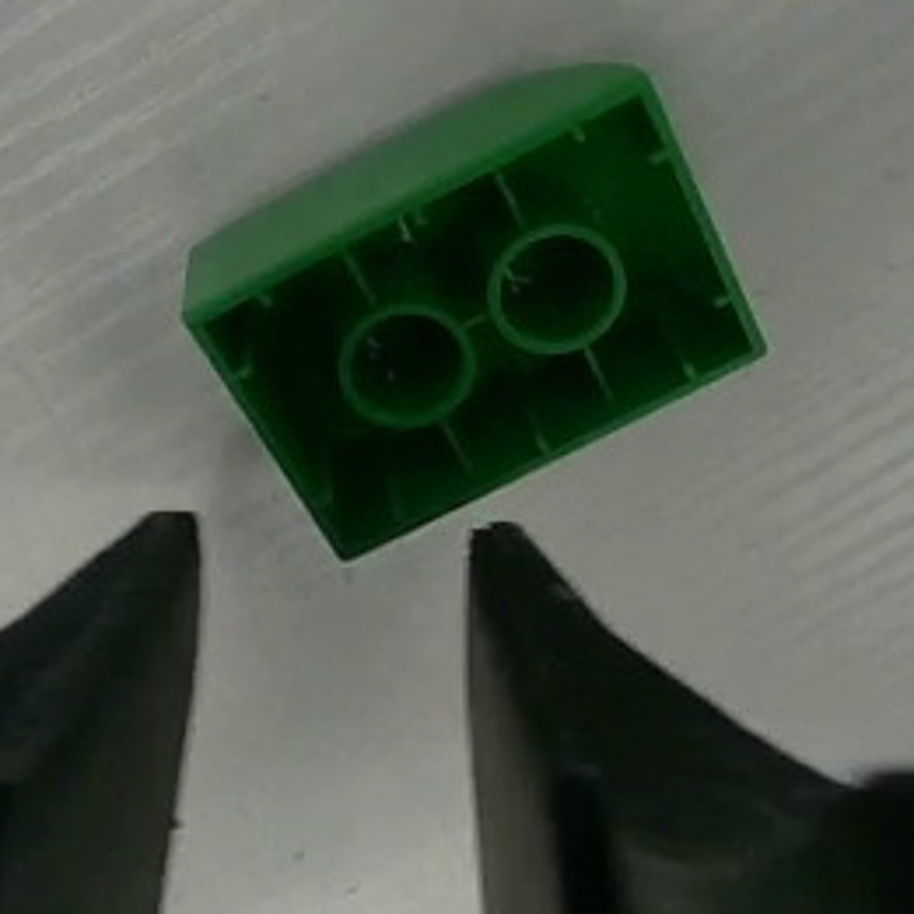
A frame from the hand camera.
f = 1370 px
- What's the grasp width for the green lego? In cm, please. Tell me briefly.
- Probably around 4.8 cm.
